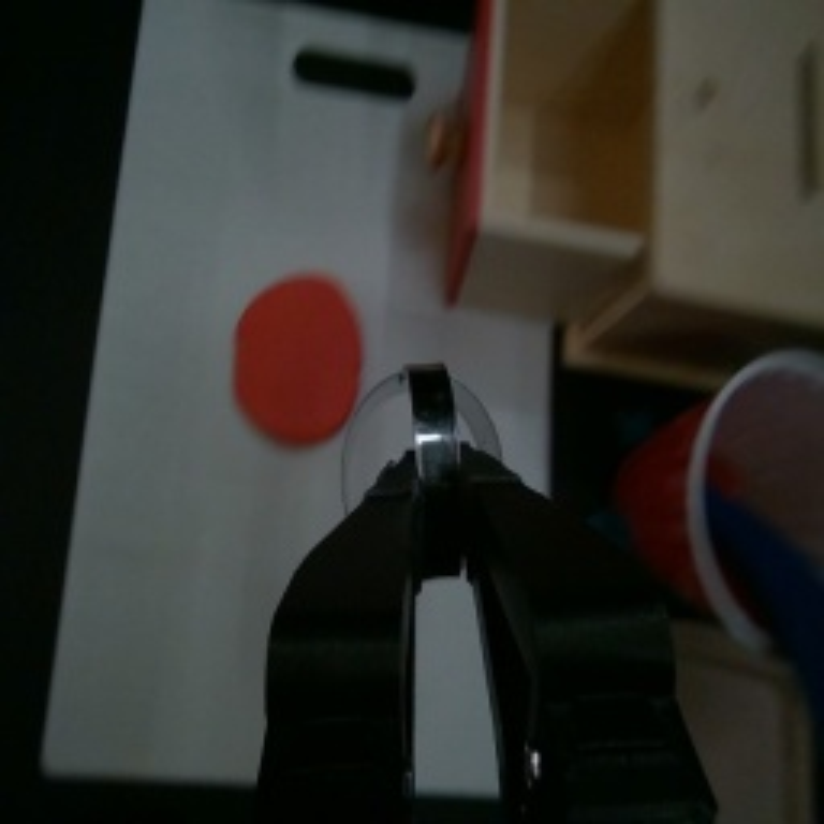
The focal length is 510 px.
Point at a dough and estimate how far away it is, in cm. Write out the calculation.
Pixel: (297, 349)
Edge pixels: (237, 355), (359, 364)
Span in the image = sqrt((359 - 237)^2 + (364 - 355)^2) = 122 px
Actual span: about 6.9 cm
Depth = focal length * actual span / span in the image = 510 * 6.9 / 122 = 28.8 cm
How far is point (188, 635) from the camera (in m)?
0.265
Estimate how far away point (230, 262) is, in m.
0.295
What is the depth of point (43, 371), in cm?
27.7
